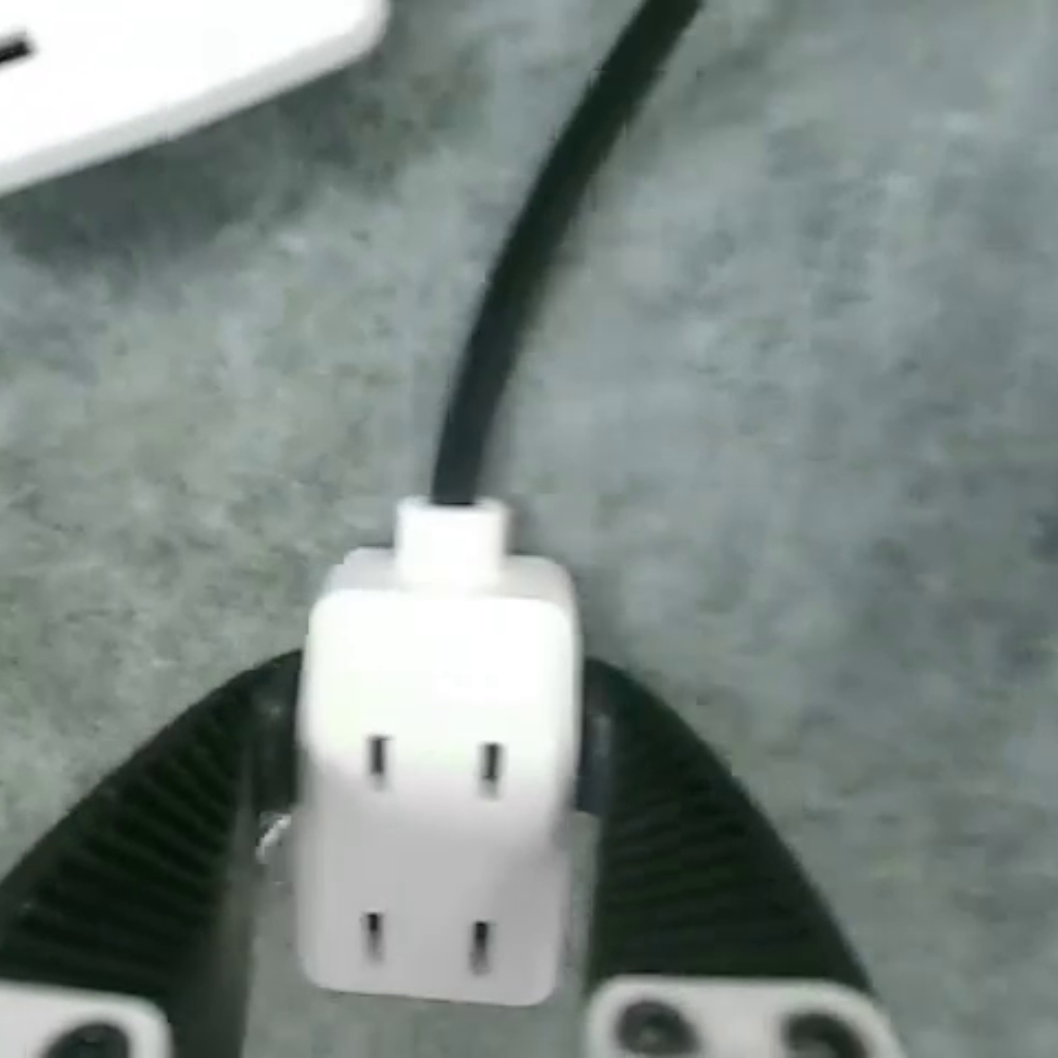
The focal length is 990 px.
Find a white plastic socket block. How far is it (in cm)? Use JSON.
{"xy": [441, 772], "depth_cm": 10.8}
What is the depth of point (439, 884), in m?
0.112
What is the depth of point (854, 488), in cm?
11.2
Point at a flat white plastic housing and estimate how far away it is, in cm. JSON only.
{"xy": [40, 87], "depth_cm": 7.6}
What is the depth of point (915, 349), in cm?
10.5
